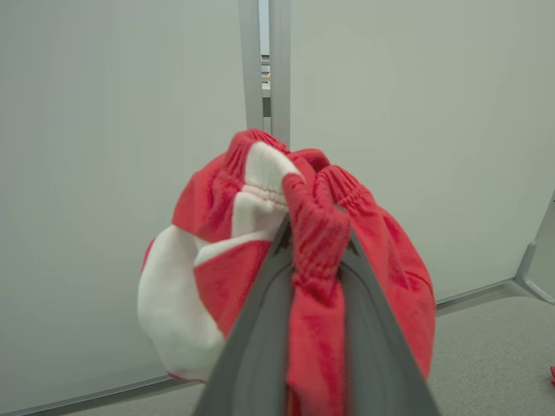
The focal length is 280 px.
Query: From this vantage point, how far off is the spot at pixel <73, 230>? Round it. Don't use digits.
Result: fifty-five centimetres
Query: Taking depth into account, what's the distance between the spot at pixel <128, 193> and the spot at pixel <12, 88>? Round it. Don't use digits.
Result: twenty-two centimetres
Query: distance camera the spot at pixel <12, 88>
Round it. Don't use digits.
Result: forty-three centimetres
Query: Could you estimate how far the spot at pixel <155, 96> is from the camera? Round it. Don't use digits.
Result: forty-eight centimetres
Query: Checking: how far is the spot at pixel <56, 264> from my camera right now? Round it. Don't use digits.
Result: fifty-seven centimetres
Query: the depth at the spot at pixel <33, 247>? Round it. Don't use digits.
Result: fifty-four centimetres
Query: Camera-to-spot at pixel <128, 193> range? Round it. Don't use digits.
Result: fifty-four centimetres
